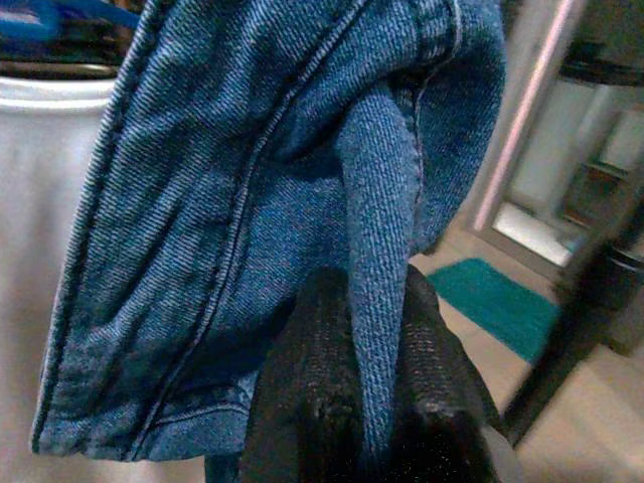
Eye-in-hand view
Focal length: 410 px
**Question:** Which object has the greater depth, the surface at (123,85) or the surface at (223,245)?
**Answer:** the surface at (223,245)

**Question:** Find the depth of the surface at (173,298). Report lengths in cm. Round it. Don't use digits.
**Answer:** nine centimetres

**Question:** Range to the surface at (123,124)? Report lengths in cm. Round it. Don't use digits.
**Answer:** seven centimetres

**Question:** Looking at this photo, what's the depth of the surface at (386,155)? Report lengths in cm. Round it. Don't use digits.
**Answer:** seven centimetres

**Question:** What's the distance from my viewpoint to the surface at (305,307)? Report lengths in cm. Round it. Don't use digits.
**Answer:** seven centimetres

